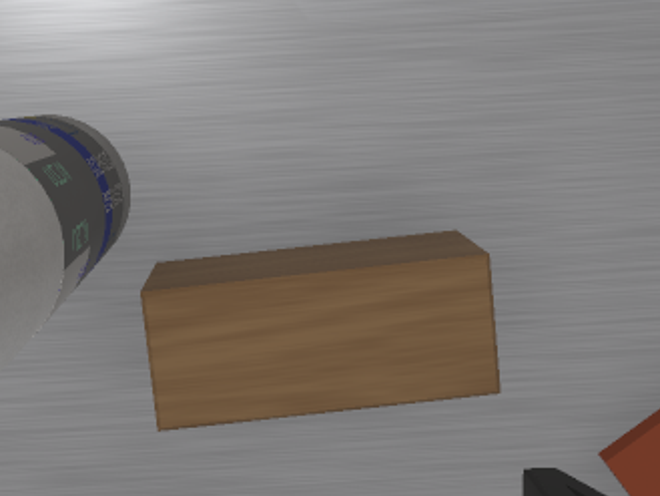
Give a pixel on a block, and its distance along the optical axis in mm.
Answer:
[319,330], 215 mm

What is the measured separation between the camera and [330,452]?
0.862 feet

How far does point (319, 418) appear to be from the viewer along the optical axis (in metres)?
0.260

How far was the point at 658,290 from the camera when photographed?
0.262 metres

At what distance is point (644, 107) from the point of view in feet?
0.822

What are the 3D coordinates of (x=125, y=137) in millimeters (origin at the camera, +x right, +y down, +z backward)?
(-61, -33, -238)

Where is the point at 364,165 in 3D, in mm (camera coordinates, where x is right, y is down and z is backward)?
(10, -25, -246)

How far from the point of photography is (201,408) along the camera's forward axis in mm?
217

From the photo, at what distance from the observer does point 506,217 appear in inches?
9.97

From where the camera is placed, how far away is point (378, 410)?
0.262 meters

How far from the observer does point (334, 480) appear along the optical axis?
0.869 ft
